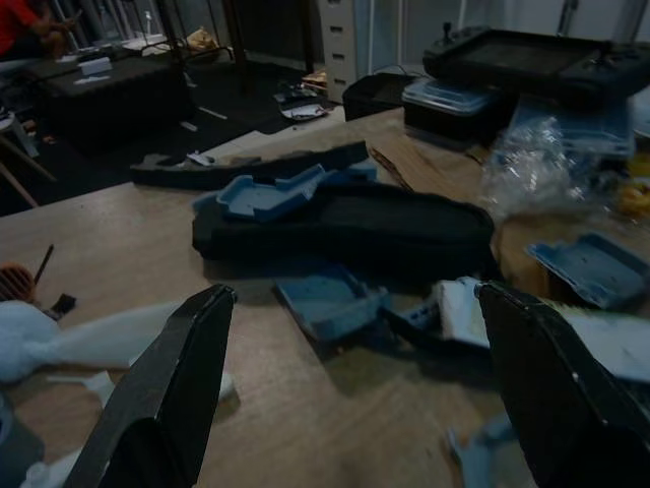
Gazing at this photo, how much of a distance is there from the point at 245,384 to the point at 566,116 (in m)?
0.336

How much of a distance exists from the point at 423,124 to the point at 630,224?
24.2 centimetres

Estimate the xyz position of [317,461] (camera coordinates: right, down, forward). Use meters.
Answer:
(-0.006, 0.105, 0.198)

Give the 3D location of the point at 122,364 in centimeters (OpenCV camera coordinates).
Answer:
(-12.4, 7.3, 24.5)

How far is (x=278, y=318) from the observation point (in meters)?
0.277

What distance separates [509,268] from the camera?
284 mm

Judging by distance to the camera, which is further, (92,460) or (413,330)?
(413,330)

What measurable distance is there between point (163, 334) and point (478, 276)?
242 mm

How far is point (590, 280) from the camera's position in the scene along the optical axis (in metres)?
0.258

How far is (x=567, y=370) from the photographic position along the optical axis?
0.071 metres

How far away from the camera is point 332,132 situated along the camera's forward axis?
0.507 metres

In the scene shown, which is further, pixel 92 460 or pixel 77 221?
pixel 77 221

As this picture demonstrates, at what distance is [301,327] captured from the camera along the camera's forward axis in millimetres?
269

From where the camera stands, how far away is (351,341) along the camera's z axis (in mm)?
258

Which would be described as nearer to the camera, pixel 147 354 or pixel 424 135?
pixel 147 354

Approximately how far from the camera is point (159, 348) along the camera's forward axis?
0.249 ft

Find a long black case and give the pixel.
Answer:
[344,229]

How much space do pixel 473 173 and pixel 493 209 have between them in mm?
79
